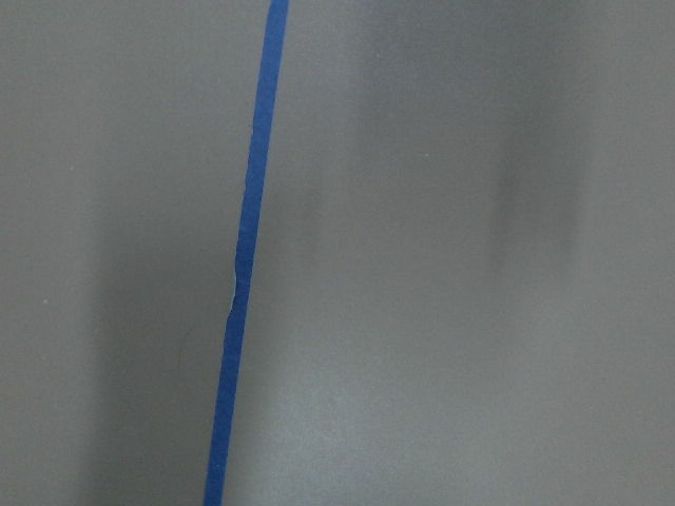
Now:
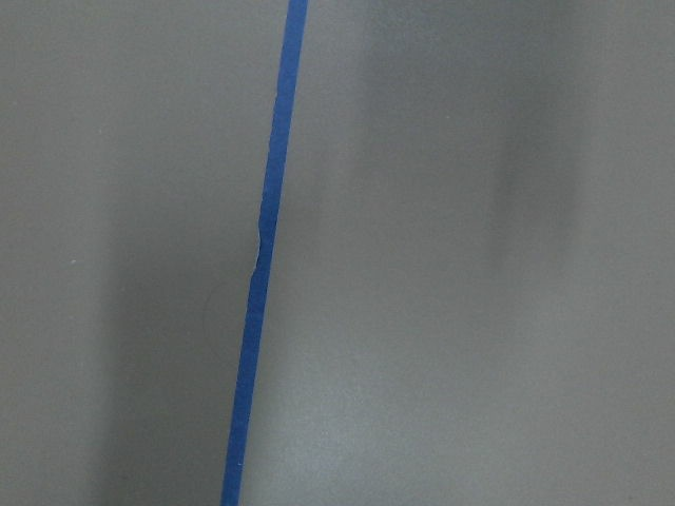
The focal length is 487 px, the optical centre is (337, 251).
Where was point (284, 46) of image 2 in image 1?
[264, 42]
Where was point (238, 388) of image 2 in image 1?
[222, 395]
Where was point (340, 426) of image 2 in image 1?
[326, 432]
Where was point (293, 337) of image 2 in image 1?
[278, 343]
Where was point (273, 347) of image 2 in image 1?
[257, 353]
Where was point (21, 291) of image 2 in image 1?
out of view
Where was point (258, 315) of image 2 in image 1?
[242, 321]
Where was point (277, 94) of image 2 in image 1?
[258, 92]
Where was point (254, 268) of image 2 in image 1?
[237, 273]
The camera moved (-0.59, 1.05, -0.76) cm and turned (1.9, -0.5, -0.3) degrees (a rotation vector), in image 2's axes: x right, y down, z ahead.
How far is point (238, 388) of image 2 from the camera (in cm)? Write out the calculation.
In image 1: (222, 395)
Lens distortion: small
With the camera's turn undone = (222, 395) rotated by (-1.9, 0.5, 0.3) degrees = (225, 412)
Parallax in y = 412 - 388 = 24 px
Pixels from centre = 412 - 251 = 161 px
Depth = (focal length × move down - pixels from centre × move ahead) / parallax = (487 × 1.05 - 161 × (-0.76)) / 24 = (511.35 - (-122.36)) / 24 = 633.71 / 24 = 26.4 cm
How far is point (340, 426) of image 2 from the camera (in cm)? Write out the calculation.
In image 1: (326, 432)
Lens distortion: small
With the camera's turn undone = (326, 432) rotated by (-1.9, 0.5, 0.3) degrees = (329, 451)
Parallax in y = 451 - 426 = 25 px
Pixels from centre = 451 - 251 = 200 px
Depth = (focal length × move down - pixels from centre × move ahead) / parallax = (487 × 1.05 - 200 × (-0.76)) / 25 = (511.35 - (-152)) / 25 = 663.35 / 25 = 26.5 cm
